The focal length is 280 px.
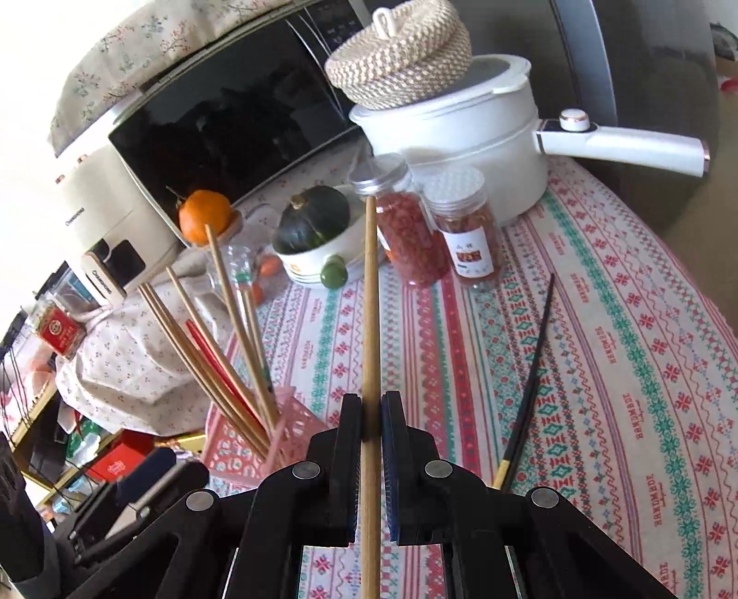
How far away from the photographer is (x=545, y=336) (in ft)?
0.933

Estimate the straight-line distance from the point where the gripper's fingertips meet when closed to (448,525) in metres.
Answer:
0.069

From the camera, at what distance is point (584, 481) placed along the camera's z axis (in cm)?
18.8

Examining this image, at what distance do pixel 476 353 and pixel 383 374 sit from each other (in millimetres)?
93

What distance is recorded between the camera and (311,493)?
7.3 cm

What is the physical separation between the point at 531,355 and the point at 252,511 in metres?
0.277

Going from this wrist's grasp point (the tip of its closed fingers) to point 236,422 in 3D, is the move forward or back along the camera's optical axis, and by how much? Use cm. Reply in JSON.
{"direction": "forward", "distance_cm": 12.0}

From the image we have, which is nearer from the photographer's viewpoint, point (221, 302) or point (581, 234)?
point (581, 234)

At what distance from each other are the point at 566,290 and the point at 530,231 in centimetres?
10.4

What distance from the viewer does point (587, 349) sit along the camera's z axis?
0.835 ft

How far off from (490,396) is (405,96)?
11.88 inches

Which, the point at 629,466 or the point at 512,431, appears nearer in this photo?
the point at 629,466

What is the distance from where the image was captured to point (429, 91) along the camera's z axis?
294mm

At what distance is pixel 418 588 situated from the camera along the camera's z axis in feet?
0.605

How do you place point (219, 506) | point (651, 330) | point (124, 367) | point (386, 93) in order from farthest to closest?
point (124, 367) > point (386, 93) > point (651, 330) > point (219, 506)

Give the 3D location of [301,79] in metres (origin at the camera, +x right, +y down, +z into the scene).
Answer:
(-0.113, -0.379, 0.457)

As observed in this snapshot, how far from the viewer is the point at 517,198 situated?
0.366 metres

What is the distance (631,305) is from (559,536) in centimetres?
29.4

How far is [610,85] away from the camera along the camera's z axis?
30.8 cm

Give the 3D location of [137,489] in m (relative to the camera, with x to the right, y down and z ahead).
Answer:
(-0.156, 0.120, 0.164)

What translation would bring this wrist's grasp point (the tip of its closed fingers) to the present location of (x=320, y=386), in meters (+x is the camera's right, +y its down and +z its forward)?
(-0.055, 0.046, 0.228)

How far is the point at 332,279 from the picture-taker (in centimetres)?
37.0

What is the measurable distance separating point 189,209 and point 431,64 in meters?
0.350

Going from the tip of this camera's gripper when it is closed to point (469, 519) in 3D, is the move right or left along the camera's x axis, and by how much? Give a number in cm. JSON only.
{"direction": "right", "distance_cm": 2.0}

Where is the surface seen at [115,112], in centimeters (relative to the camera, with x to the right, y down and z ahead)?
(-39.0, -30.2, 34.1)

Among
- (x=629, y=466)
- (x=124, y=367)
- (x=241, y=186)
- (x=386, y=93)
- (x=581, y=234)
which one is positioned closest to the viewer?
(x=629, y=466)

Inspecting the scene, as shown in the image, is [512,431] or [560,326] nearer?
[512,431]
